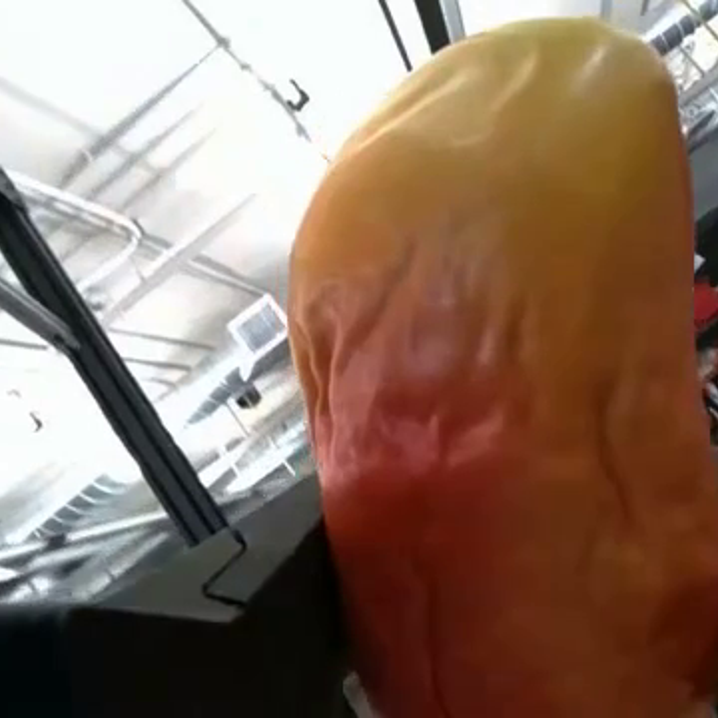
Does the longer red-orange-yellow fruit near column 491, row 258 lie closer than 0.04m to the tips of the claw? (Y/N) N
